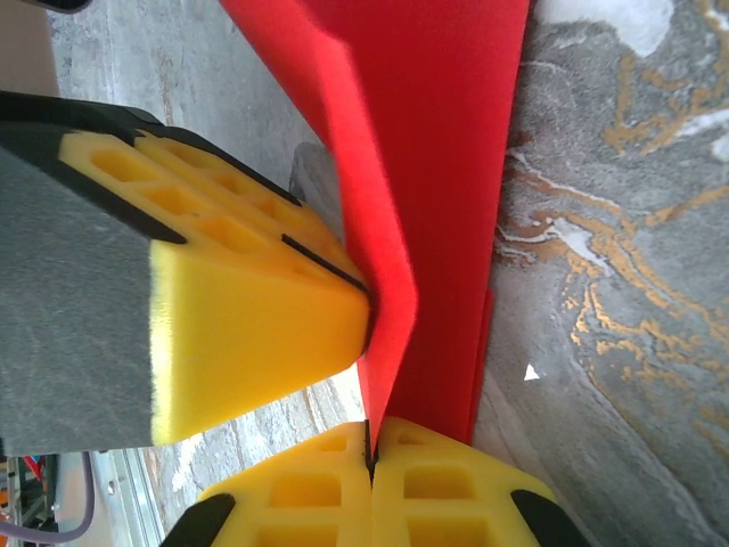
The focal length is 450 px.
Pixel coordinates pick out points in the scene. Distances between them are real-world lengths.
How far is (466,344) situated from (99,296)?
0.060 metres

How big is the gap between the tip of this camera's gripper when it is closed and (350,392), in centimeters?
2.0

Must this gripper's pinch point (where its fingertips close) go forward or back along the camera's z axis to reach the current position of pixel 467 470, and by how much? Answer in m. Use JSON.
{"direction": "back", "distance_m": 0.024}

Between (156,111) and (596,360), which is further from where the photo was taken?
(156,111)

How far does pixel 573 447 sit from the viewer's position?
0.069m

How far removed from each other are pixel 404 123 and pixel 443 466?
2.17 inches

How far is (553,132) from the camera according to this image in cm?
7.0

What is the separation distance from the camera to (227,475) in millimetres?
173

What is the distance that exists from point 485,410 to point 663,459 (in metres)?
0.028

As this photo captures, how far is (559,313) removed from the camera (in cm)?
7.0

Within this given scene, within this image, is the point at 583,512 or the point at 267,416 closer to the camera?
the point at 583,512

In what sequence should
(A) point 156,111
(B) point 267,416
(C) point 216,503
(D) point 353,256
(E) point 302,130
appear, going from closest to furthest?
1. (C) point 216,503
2. (D) point 353,256
3. (E) point 302,130
4. (B) point 267,416
5. (A) point 156,111

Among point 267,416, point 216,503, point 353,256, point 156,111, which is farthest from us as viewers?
point 156,111

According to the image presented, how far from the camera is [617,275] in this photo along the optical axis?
6.3 centimetres

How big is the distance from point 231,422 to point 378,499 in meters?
0.123

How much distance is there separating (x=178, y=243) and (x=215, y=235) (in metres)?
0.012

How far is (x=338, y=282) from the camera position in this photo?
82 millimetres

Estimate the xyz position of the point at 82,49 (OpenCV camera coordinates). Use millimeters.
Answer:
(-265, -210, 412)

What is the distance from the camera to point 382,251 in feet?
0.267

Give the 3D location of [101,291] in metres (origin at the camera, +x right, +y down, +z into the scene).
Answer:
(-0.040, 0.003, 0.067)

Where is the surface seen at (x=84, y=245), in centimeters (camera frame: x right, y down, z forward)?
(-4.2, -0.4, 6.5)

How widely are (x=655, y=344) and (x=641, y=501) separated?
2.2cm

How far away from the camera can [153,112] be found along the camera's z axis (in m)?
0.238

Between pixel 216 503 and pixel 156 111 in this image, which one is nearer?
pixel 216 503

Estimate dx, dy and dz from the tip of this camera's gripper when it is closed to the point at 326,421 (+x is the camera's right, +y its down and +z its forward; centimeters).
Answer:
(-1.2, 0.5, 2.7)

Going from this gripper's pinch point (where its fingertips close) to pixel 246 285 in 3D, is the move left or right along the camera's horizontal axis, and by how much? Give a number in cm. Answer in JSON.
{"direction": "left", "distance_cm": 2.0}

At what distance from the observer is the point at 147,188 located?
75mm
